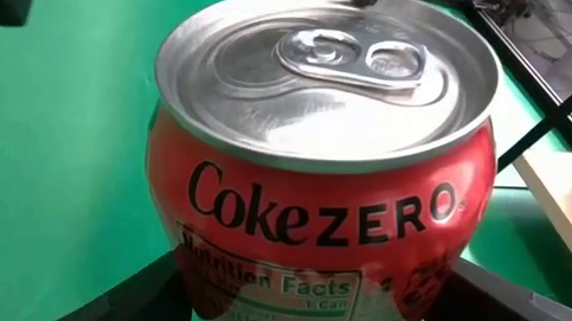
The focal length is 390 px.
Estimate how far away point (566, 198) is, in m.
0.295
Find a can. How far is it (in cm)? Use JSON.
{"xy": [320, 161], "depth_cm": 5.1}
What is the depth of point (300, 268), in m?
0.057
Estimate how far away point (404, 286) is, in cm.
6.4
